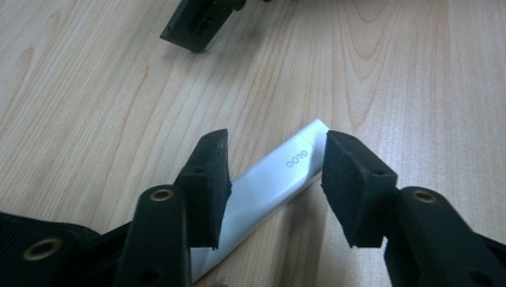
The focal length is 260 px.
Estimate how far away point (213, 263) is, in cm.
9.0
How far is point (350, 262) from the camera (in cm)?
10.9
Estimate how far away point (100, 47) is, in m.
0.175
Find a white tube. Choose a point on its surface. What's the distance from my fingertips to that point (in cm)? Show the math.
Where the fingertips would meet: at (275, 161), depth ≈ 11.4 cm
White tube: at (271, 182), depth ≈ 11.5 cm
Forward = object depth - fingertip depth = 11.5 - 11.4 = 0.1 cm
Right of the fingertips ≈ -0.1 cm
Down from the fingertips ≈ 1.0 cm
Straight-line distance = sqrt(forward^2 + right^2 + down^2) = sqrt(0.1^2 + (-0.1)^2 + 1.0^2) = 1.0 cm
